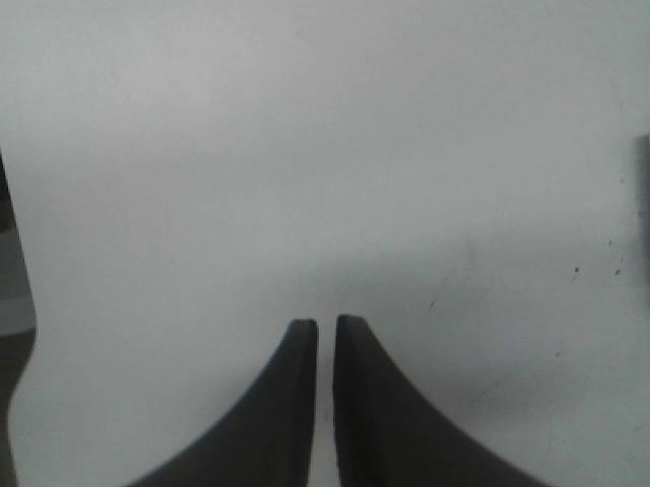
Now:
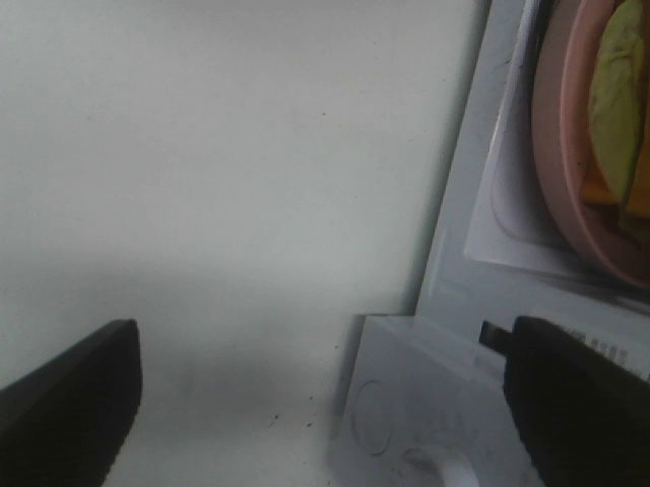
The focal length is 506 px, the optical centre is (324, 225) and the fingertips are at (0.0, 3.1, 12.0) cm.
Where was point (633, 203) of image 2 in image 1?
out of view
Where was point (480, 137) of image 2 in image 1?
out of view
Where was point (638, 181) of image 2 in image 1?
out of view
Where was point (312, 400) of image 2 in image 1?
[612, 244]
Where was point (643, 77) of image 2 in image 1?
out of view
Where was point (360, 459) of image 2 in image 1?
out of view
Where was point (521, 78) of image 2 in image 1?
out of view
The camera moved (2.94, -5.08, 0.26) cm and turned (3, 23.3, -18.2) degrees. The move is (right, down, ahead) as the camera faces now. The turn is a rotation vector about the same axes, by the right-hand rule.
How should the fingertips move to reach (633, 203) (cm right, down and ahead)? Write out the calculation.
Same point in image 1: out of view, so can't triangulate
Depth by eye ≈ 26.7 cm
Right of the camera ≈ 16.0 cm
Down from the camera ≈ -1.1 cm
From the fingertips = (right, down, depth) - fingertips = (16.0, -1.1, 26.7) - (0.0, 3.1, 12.0) = (16.0, -4.2, 14.7) cm
Would the fingertips close on that exact spot? no
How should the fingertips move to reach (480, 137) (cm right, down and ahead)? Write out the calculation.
Same point in image 1: out of view, so can't triangulate
Depth by eye ≈ 26.4 cm
Right of the camera = (x - centre x) × depth / focal length = (480 - 324) × 26.4 / 506 = 8.1 cm
Down from the camera = (y - centre y) × depth / focal length = (137 - 225) × 26.4 / 506 = -4.6 cm
From the fingertips = (right, down, depth) - fingertips = (8.1, -4.6, 26.4) - (0.0, 3.1, 12.0) = (8.1, -7.7, 14.4) cm
Would the fingertips close on that exact spot? no
